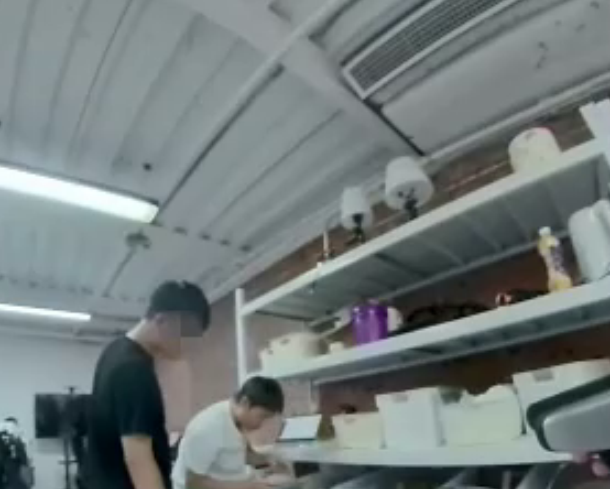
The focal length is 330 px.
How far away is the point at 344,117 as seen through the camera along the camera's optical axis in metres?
2.117

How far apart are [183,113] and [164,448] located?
1804 millimetres

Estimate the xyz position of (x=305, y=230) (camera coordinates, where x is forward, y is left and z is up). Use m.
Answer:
(2.692, 0.000, 0.116)

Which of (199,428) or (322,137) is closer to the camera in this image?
(199,428)

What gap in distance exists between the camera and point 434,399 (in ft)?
3.386

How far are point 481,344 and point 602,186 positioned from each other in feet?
2.888

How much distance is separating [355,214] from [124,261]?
9.396ft

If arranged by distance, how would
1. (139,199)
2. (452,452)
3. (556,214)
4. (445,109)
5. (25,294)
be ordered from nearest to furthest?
(452,452) < (556,214) < (445,109) < (139,199) < (25,294)

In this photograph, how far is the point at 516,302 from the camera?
103.0 centimetres

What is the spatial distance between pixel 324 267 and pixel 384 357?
50.2 cm

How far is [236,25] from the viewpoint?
4.394 feet

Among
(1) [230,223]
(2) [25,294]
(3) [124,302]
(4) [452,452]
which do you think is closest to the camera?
(4) [452,452]

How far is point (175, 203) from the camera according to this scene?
2.736 metres

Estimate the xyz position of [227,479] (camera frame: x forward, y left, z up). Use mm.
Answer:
(1149, 341, -966)

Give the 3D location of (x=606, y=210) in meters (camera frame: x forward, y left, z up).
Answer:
(0.808, -0.891, 0.154)

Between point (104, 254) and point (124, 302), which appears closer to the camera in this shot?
point (104, 254)

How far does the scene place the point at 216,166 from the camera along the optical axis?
242.3 centimetres

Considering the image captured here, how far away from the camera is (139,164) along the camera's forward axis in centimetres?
225.3

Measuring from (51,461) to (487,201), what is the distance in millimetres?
6035

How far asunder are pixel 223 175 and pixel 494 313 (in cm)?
211.3

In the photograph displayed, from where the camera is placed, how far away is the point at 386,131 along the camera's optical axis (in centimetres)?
192.2

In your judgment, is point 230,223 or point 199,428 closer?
point 199,428

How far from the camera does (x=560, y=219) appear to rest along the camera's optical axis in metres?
1.243
